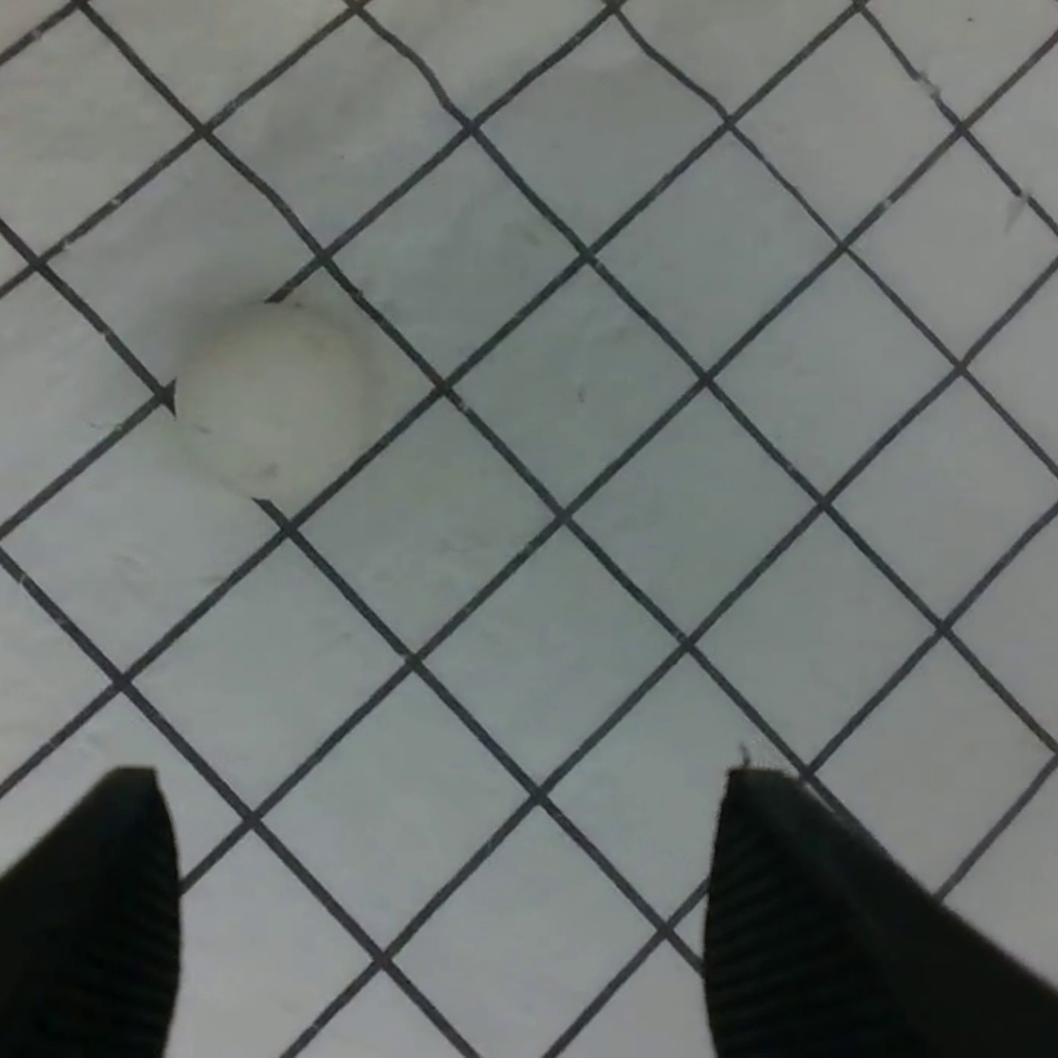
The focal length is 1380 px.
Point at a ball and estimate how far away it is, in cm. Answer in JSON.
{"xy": [274, 384], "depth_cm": 26.5}
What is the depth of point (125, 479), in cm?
29.4
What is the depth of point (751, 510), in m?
0.318
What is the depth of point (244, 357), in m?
0.267
